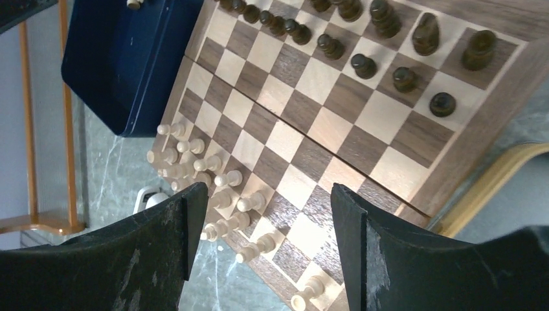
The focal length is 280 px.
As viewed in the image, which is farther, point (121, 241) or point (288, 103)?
point (288, 103)

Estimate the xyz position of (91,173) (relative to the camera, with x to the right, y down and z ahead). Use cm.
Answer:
(-32.5, 3.4, 48.2)

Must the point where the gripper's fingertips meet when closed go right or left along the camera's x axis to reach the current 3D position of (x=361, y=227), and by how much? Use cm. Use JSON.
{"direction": "right", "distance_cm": 3.3}

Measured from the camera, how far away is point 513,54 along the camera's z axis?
0.167 meters

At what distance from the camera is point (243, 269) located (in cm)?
31.6

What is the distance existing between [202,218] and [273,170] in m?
0.124

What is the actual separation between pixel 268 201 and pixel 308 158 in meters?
0.058

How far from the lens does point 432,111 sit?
17.8cm

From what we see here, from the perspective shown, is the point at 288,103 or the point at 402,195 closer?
the point at 402,195

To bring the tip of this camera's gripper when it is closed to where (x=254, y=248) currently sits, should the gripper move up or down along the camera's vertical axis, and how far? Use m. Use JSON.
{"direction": "down", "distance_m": 0.063}

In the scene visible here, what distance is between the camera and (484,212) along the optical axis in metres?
0.195

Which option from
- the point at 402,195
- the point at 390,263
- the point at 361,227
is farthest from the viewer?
the point at 402,195

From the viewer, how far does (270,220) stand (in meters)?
0.264

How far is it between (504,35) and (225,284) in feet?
1.124

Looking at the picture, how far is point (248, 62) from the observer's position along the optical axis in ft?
0.876

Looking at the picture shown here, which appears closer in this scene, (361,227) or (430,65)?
(361,227)

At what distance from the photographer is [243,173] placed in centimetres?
27.7

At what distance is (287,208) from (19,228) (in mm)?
543

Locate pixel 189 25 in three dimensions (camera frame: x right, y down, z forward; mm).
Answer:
(-97, -138, 301)

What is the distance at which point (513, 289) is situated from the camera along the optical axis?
37mm

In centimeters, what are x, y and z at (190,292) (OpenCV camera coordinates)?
(-11.7, 18.1, 36.6)

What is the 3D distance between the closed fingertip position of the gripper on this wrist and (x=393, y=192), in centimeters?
10.6

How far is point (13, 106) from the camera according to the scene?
613 mm

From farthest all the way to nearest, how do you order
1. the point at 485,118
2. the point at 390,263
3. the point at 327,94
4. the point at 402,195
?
the point at 327,94 → the point at 402,195 → the point at 485,118 → the point at 390,263

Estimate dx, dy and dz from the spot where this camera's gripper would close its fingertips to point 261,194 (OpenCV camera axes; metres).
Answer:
(-0.011, 0.019, 0.118)

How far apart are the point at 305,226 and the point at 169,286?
15.9cm

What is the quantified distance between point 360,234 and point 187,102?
0.268 meters
